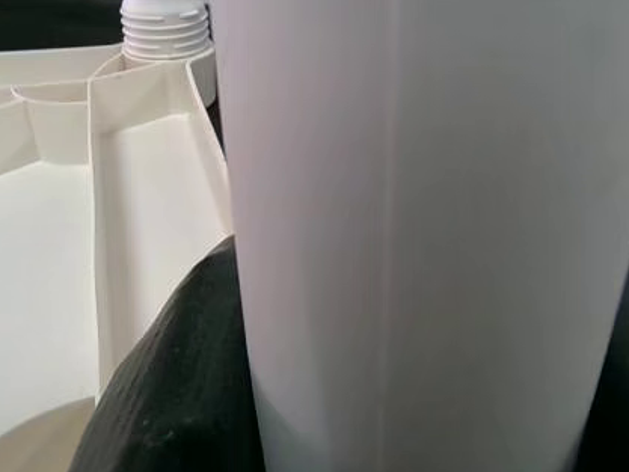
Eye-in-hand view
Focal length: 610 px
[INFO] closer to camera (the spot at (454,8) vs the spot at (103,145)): The spot at (454,8).
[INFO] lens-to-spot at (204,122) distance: 0.302 m.
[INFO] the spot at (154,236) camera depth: 0.245 m.
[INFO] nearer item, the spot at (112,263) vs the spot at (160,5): The spot at (112,263).
